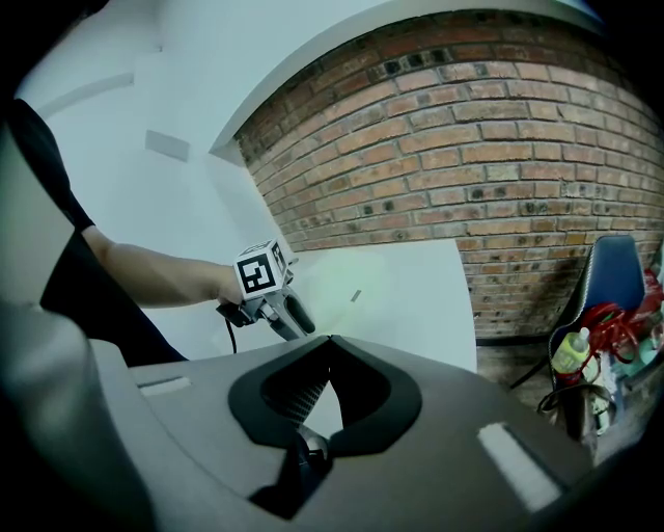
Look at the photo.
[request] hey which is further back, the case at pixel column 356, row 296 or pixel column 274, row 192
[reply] Ranking the case at pixel column 356, row 296 and pixel column 274, row 192 by depth, the farther comes out as pixel column 274, row 192.
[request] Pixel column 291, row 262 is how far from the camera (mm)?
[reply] From where the picture was taken, pixel column 291, row 262 is about 789mm away.
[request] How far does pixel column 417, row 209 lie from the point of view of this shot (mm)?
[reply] The range from the camera to pixel column 417, row 209 is 473mm.
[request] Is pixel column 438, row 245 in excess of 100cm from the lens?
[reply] no
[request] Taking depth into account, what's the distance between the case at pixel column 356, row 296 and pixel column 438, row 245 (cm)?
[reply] Between the case at pixel column 356, row 296 and pixel column 438, row 245, the distance is 32.7cm.
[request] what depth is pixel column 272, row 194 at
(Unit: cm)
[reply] From the viewpoint of this photo, pixel column 272, row 194 is 70.0cm away.
